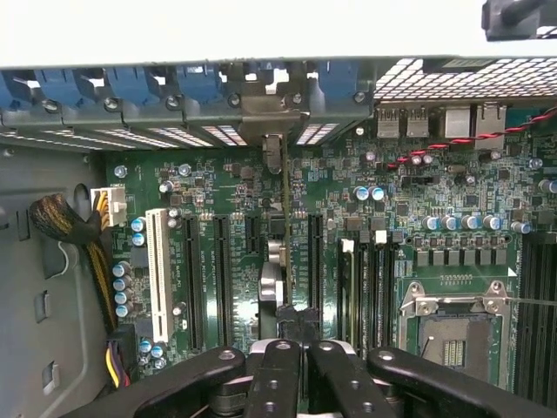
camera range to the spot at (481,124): 0.19 m.
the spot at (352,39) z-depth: 0.07 m.
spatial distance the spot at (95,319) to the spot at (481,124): 0.26 m.
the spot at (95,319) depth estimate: 0.22 m.
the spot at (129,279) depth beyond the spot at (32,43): 0.16 m.
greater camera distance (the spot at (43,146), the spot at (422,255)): The spot at (422,255).
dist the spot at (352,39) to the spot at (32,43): 0.07 m.
